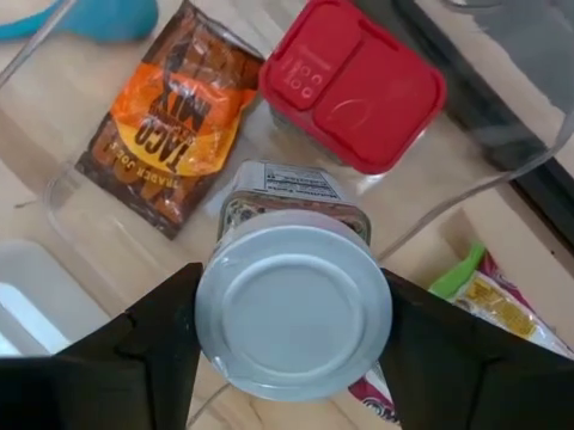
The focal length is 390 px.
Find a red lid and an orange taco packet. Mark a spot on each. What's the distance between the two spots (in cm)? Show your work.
Red lid: at (354, 83), depth ≈ 14.8 cm
Orange taco packet: at (172, 114), depth ≈ 22.8 cm
Gap across the image ≈ 8.6 cm
Depth gap = 22.8 - 14.8 = 8.0 cm
Distance = sqrt(gap across the image^2 + depth gap^2) = sqrt(8.6^2 + 8.0^2) = 11.7 cm
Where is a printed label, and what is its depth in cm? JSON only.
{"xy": [289, 189], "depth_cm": 12.0}
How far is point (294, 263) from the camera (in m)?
0.08
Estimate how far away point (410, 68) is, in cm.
14.5
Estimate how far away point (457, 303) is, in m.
0.21
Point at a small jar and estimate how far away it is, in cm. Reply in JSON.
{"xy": [294, 313], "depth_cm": 8.5}
